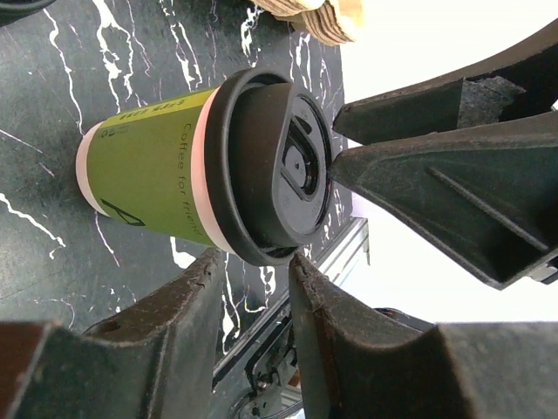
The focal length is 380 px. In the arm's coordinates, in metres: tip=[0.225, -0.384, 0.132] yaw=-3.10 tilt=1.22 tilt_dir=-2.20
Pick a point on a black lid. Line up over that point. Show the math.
Black lid: pixel (268, 140)
Where the gripper would land: (246, 257)
Offset right in the picture: about -0.003 m
Offset up in the picture: about 0.046 m
Picture right, in the arm's axes = (cos(yaw), sin(yaw)) = (cos(-3.10), sin(-3.10)) = (-0.999, -0.042)
Picture up, in the arm's axes = (-sin(yaw), cos(yaw)) = (0.042, -0.999)
Move = offset right * picture right + offset up * picture up = -0.003 * (-0.999, -0.042) + 0.046 * (0.042, -0.999) = (0.005, -0.046) m
New position = tip + move = (0.225, -0.384) + (0.005, -0.046) = (0.230, -0.430) m
Distance to move = sqrt(0.005^2 + (-0.046)^2) = 0.046 m
Already lined up (within 0.02 m)? 0.046 >= 0.02, so no
